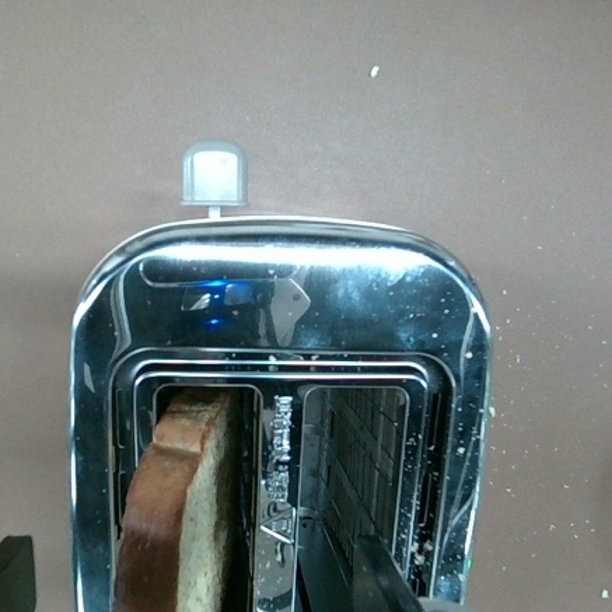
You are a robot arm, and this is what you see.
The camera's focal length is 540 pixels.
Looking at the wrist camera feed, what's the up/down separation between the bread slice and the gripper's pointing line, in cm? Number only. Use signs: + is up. +1.3
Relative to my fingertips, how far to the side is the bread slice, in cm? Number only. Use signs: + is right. -0.4
